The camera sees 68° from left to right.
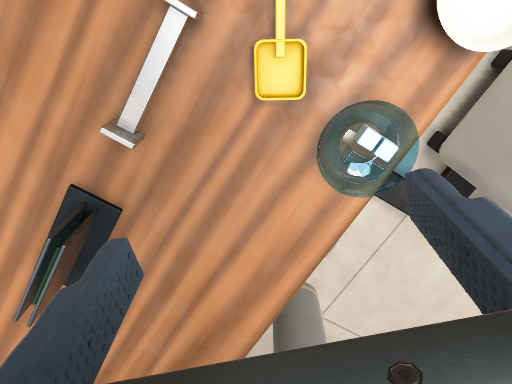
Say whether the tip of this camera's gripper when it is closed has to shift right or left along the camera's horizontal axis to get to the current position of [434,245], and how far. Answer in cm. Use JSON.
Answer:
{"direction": "right", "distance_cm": 5.4}

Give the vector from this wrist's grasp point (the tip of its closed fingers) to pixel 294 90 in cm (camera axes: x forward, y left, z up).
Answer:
(26.7, -3.9, 12.6)

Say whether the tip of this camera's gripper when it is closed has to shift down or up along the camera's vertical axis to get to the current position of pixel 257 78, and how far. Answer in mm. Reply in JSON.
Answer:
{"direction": "up", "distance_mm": 137}

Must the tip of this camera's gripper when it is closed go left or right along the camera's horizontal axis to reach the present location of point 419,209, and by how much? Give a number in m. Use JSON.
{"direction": "right", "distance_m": 0.053}

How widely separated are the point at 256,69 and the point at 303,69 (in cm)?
5.0

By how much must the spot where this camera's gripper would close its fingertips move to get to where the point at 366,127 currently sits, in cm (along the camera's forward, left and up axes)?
(23.3, -10.8, 7.9)

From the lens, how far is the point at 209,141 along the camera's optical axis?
0.448m

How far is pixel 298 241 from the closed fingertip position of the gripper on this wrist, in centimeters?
35.6

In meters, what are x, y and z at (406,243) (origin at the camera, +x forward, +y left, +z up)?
(1.373, -0.544, -0.186)

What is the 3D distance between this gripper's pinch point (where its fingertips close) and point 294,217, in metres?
0.338

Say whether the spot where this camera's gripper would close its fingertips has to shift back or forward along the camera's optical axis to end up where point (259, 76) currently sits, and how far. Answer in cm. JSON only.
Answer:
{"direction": "forward", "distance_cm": 26.1}

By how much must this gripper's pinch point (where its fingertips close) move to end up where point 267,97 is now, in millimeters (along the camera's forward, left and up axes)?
(262, -9, 117)

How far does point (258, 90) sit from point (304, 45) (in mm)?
67

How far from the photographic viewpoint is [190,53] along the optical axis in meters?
0.409

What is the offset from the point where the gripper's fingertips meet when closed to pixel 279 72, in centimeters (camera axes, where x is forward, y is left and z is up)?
(26.0, -2.2, 14.4)

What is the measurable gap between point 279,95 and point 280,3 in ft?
0.299

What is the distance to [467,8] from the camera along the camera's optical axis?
38.0 centimetres

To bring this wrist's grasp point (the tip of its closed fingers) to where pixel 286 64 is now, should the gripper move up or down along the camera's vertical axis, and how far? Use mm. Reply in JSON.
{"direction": "up", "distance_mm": 151}

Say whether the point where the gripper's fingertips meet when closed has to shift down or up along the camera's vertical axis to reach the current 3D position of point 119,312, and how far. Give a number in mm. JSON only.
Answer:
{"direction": "down", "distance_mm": 29}

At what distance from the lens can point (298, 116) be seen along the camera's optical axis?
434 mm
